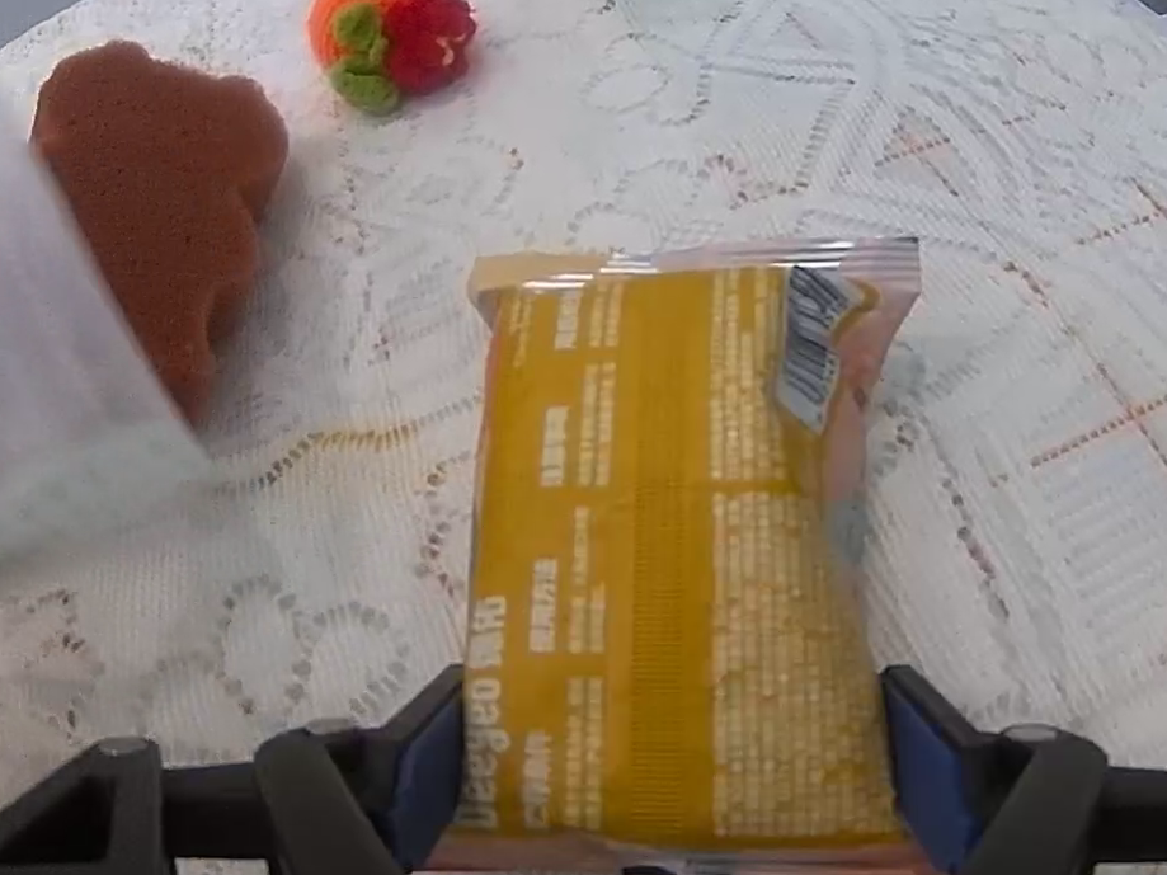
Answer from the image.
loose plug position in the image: not in this picture
yellow snack packet position in the image: [686, 522]
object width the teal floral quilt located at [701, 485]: teal floral quilt not visible
